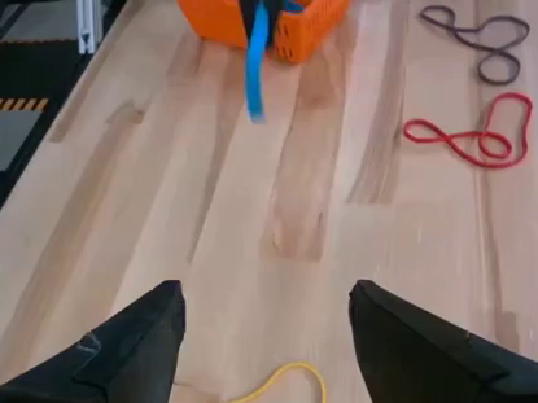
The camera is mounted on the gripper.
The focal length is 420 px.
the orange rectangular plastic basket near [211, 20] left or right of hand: left
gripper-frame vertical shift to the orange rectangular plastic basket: up by 4.0 in
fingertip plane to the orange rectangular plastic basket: 13.4 in
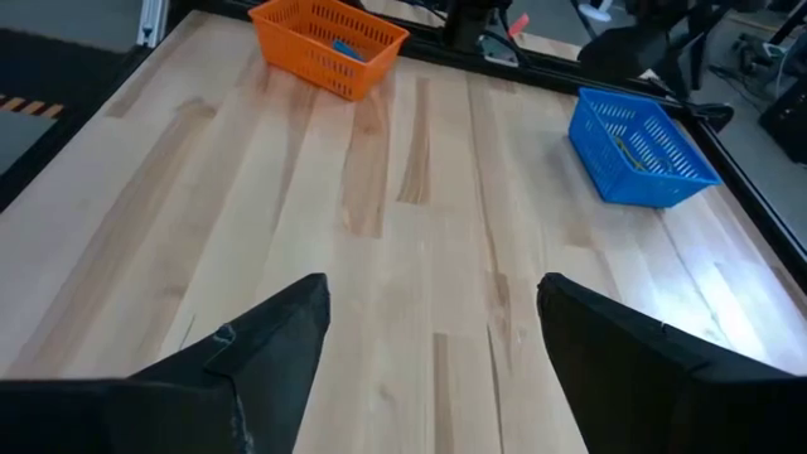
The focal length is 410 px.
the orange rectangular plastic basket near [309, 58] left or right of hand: left
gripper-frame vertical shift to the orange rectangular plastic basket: up by 2.6 in
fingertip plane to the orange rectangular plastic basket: 15.4 in
